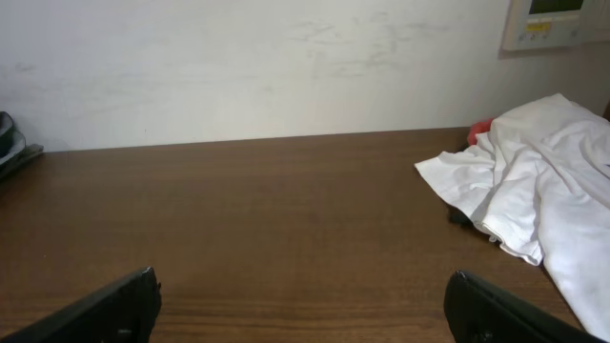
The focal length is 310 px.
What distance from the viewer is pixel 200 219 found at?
1.361 ft

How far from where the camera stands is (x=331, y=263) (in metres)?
0.329

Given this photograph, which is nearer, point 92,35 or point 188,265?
point 188,265

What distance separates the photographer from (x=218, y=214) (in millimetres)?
421

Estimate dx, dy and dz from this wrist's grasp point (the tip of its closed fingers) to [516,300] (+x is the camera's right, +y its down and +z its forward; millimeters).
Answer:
(50, -5, -24)

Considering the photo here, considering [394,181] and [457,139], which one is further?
[457,139]

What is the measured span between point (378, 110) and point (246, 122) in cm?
26.3

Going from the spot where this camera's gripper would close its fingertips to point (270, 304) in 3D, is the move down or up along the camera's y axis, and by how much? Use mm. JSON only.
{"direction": "down", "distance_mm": 91}

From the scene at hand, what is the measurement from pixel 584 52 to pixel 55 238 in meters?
0.891

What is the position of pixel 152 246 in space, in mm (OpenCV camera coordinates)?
(-183, 93, 376)

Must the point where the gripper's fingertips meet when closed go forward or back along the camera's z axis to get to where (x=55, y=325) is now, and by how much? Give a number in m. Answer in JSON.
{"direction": "back", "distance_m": 0.036}

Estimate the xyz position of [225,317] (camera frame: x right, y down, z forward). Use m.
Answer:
(-0.070, 0.135, 0.282)

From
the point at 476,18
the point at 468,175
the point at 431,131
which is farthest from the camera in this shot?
the point at 431,131

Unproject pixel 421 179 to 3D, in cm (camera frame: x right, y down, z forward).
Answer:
(17.8, 1.4, 46.0)

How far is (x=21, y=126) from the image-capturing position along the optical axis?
634 millimetres

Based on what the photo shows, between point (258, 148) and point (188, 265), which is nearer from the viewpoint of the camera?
point (188, 265)

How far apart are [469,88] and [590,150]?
0.223 m

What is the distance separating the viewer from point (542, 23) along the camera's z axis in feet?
1.728

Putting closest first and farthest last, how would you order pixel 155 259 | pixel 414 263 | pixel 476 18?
1. pixel 414 263
2. pixel 155 259
3. pixel 476 18

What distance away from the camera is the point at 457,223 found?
0.369m

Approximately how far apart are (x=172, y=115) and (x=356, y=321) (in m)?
0.523

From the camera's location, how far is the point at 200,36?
0.545 m

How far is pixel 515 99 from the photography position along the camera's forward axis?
1.931ft

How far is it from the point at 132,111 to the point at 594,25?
2.813 feet

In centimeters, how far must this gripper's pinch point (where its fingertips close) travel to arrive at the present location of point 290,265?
24.7

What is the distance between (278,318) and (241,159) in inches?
13.20

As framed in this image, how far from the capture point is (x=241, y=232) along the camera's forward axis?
1.261 ft
